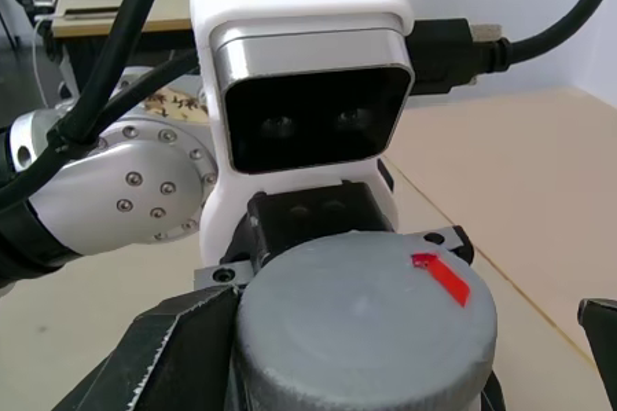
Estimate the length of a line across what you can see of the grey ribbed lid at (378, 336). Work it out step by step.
Actual size ≈ 4.4 cm
Opposite edges: (239, 336), (495, 336)
Apparent size = 495 - 239 = 256 px
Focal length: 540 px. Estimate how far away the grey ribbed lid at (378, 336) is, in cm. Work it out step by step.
Depth = focal length · actual size / apparent size = 540 · 4.4 / 256 = 9.3 cm
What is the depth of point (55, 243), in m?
0.214
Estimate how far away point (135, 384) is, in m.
0.063
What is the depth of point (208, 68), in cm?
11.0
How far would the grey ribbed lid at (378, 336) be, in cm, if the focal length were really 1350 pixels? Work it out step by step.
Depth = focal length · actual size / apparent size = 1350 · 4.4 / 256 = 23.2 cm
